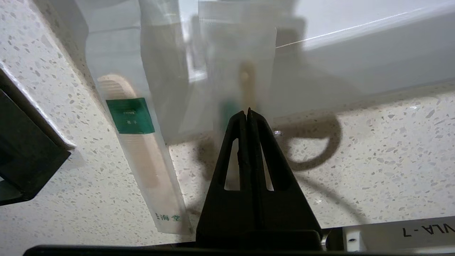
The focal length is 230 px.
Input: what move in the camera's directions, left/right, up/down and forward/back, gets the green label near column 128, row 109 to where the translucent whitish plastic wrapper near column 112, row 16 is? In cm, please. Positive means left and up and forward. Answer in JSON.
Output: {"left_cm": 0.5, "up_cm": 5.9, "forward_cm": -1.3}
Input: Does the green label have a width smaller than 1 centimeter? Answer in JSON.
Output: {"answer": false}
